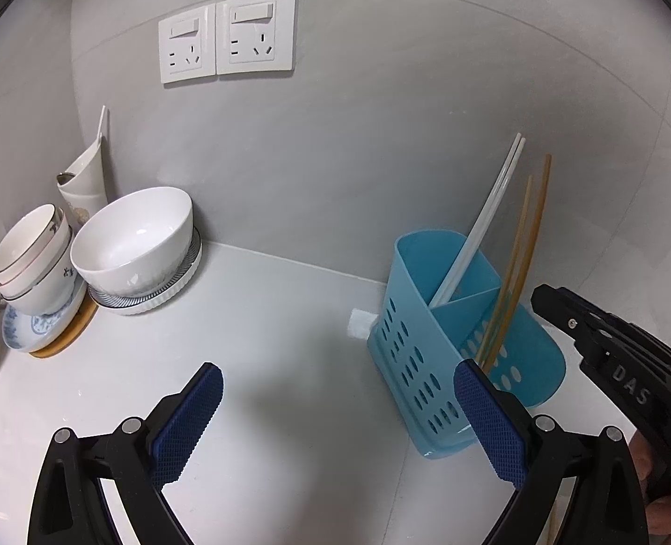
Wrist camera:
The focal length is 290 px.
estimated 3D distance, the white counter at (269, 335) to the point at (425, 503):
23.3 centimeters
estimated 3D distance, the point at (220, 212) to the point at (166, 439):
33.6 centimeters
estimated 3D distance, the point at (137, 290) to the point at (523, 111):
43.1 centimeters
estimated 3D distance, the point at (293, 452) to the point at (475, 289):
21.0 centimeters
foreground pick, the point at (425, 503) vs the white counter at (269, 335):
The point at (425, 503)
